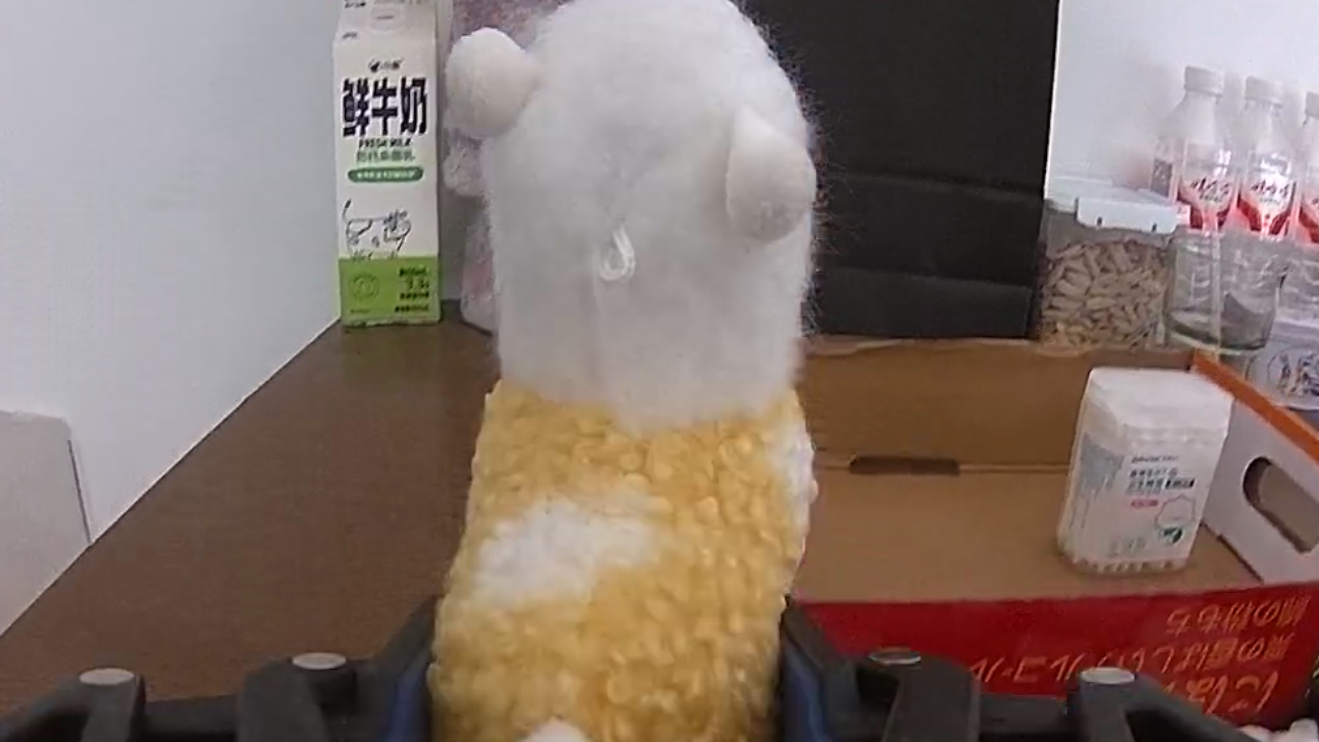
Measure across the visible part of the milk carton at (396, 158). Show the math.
True size ≈ 7.2 cm
Edge pixels: (336, 158), (441, 159)
Size in the image = √((441 - 336)² + (159 - 158)²) = 105 px
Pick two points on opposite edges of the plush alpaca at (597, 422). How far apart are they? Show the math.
True size ≈ 4.9 cm
Edge pixels: (481, 418), (807, 431)
Size in the image = √((807 - 481)² + (431 - 418)²) = 326 px
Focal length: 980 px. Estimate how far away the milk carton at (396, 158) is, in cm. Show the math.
Depth = focal length · true size / size in the image = 980 · 7.2 / 105 = 67.2 cm
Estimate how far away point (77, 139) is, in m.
0.754
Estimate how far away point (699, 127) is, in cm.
12.1
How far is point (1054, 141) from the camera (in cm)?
67.1
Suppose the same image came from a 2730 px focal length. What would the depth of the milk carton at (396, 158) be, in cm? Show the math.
Depth = focal length · true size / size in the image = 2730 · 7.2 / 105 = 187.2 cm
